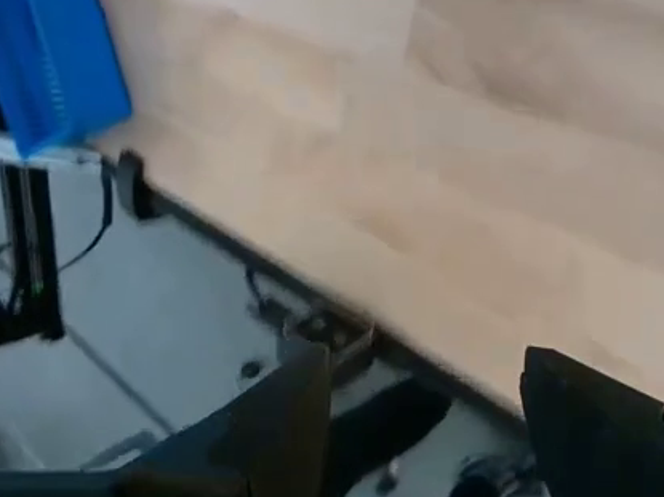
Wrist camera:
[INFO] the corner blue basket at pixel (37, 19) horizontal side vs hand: Left
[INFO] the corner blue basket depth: 37.4 centimeters
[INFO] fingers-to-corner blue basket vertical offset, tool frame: 10.0 centimeters up
